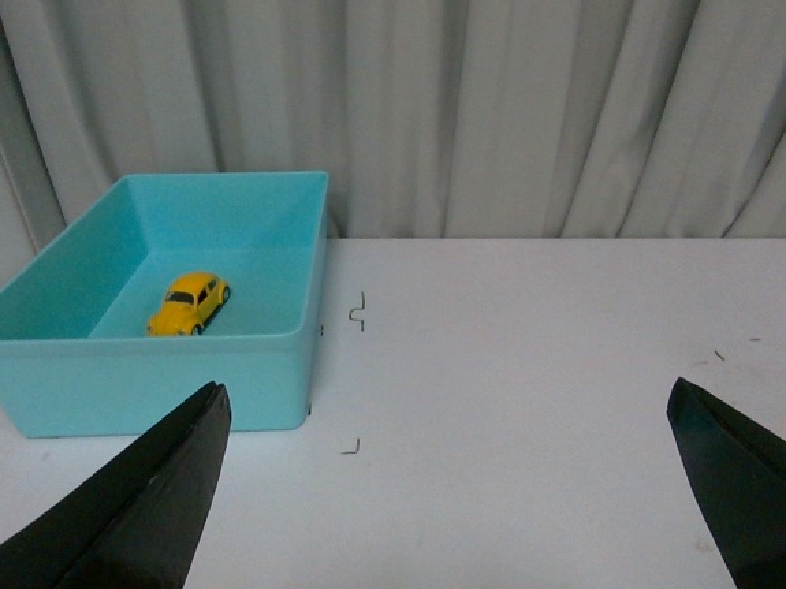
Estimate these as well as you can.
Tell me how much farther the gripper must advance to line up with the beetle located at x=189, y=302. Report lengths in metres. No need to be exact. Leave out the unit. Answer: 0.34
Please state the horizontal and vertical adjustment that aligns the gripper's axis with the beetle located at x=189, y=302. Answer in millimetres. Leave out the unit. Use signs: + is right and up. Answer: [-191, -201]
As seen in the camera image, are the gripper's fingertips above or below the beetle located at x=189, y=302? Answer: below
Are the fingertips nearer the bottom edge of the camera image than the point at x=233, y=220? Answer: yes
